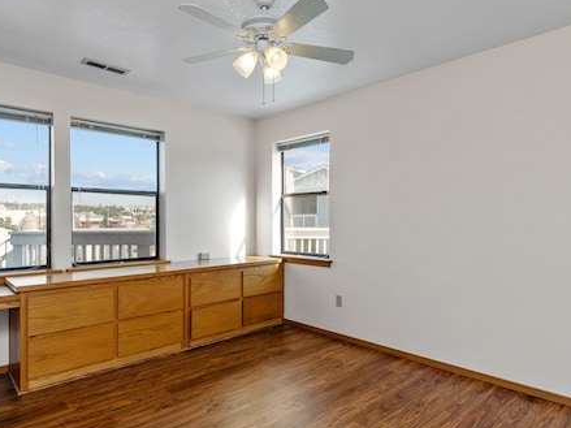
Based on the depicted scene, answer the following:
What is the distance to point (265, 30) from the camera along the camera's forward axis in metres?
2.14

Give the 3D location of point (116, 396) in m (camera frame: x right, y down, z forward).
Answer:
(-1.21, 1.30, 2.63)

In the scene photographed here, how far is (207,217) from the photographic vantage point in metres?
4.48

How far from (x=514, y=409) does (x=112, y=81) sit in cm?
419

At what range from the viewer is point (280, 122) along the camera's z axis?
4.68 m

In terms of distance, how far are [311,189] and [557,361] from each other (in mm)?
2737

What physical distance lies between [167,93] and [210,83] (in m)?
0.57

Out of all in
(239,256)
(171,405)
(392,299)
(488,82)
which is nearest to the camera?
(171,405)

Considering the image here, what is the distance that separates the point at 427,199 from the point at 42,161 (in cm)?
347

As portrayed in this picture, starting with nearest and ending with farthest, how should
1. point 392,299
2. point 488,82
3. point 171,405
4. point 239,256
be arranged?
point 171,405 → point 488,82 → point 392,299 → point 239,256

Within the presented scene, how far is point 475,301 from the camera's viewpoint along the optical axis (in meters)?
3.04

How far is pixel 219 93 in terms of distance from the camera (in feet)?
12.7

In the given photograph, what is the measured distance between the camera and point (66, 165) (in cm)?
341

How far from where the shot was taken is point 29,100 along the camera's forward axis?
10.5ft

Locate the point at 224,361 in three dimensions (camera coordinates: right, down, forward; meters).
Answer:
(-0.55, 1.32, 3.32)

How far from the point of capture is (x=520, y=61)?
9.29 ft

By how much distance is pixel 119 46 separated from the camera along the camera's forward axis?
2.81m

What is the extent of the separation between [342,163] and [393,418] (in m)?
2.44

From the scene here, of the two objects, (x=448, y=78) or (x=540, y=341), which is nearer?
(x=540, y=341)

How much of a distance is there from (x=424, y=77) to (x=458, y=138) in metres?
0.64

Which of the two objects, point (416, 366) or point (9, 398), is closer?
point (9, 398)

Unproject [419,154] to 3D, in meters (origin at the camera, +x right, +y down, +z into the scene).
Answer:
(1.19, -0.53, 3.39)

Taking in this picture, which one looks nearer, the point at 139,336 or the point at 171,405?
the point at 171,405
